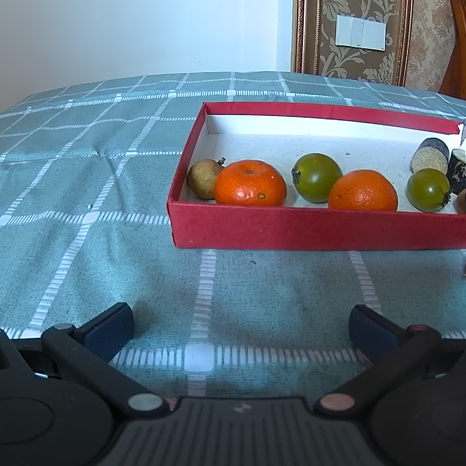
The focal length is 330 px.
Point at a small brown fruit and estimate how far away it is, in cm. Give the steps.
Pixel: (202, 173)
Endpoints: (197, 195), (209, 158)
Span in the image = √((209 - 197)² + (195 - 158)²) = 39 px
Physical span ≈ 2.7 cm
Distance = focal length · physical span / span in the image = 330 · 2.7 / 39 = 22.8 cm
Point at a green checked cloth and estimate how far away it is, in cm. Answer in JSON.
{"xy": [41, 223], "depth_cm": 21.2}
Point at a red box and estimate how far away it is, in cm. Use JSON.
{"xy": [237, 127], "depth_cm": 32.6}
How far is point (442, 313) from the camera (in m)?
0.152
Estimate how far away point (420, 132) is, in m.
0.323
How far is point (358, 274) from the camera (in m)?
0.178
